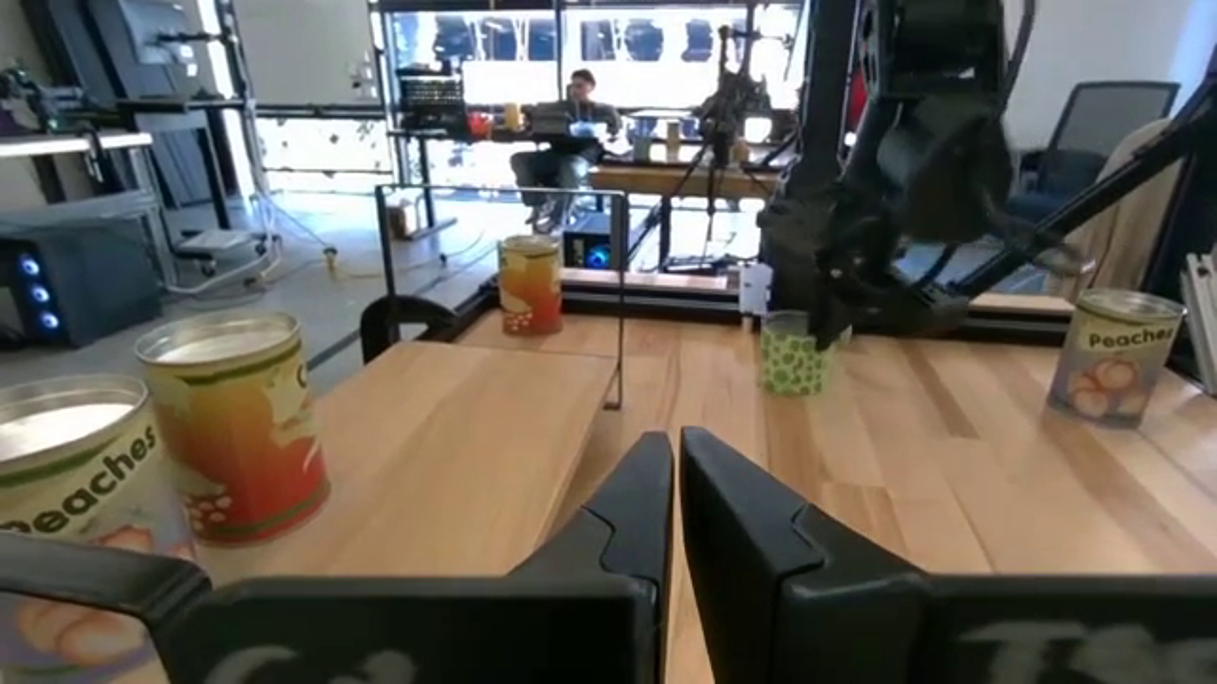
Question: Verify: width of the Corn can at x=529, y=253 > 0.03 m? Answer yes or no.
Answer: Yes

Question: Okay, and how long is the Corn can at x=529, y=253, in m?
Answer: I make the Corn can at x=529, y=253 about 0.102 m.

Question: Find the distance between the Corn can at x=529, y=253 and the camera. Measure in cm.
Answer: It's 63.0 cm away.

